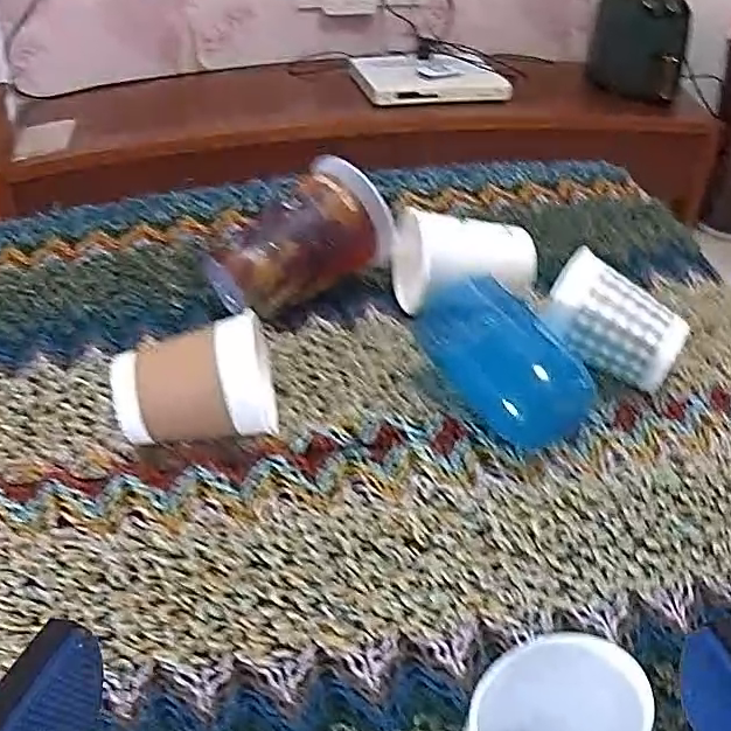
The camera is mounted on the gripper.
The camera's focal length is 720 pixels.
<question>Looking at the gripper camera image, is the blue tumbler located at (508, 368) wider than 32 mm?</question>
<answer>yes</answer>
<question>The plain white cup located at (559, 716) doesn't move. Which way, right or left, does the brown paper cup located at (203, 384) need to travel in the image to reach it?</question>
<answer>right</answer>
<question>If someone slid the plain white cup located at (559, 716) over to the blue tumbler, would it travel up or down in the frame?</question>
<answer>up</answer>
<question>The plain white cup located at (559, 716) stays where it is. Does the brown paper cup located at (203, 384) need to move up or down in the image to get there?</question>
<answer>down</answer>
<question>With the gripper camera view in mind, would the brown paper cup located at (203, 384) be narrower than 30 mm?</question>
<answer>no</answer>
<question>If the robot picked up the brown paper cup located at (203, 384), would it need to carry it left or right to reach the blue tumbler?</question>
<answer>right</answer>
